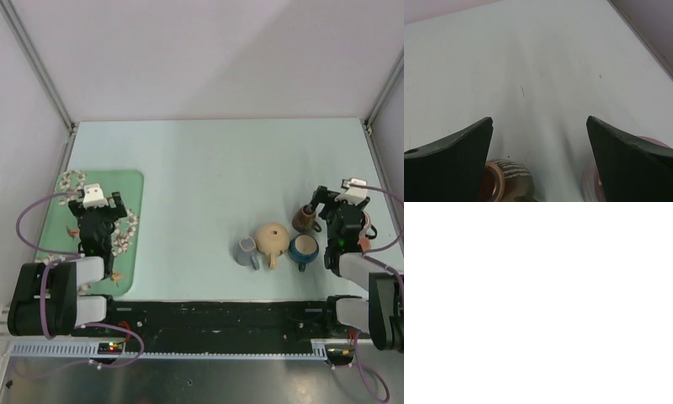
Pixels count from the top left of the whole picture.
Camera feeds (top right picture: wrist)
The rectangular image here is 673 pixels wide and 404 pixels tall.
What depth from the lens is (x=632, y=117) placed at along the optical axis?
9.36 inches

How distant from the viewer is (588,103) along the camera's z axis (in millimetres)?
257

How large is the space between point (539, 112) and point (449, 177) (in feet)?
0.61

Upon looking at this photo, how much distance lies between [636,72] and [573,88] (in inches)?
4.33

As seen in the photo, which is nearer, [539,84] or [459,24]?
[539,84]

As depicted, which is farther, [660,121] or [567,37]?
[567,37]

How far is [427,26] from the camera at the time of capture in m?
0.41

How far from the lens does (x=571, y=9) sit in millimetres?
380

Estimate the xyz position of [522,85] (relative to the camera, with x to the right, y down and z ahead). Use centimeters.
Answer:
(-3.1, -2.9, 28.9)

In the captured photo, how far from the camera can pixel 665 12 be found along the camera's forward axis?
11.45 inches

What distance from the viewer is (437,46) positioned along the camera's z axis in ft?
1.22

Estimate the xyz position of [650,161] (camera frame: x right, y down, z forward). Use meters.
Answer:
(0.043, 0.023, 0.063)

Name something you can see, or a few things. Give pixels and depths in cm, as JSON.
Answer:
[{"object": "brown striped mug", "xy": [511, 179], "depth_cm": 15.4}]

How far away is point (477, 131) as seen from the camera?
116mm

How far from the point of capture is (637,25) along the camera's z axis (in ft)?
1.12

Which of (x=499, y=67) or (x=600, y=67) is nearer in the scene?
(x=600, y=67)

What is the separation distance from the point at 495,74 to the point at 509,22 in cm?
15.5

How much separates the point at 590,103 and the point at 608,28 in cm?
18.3
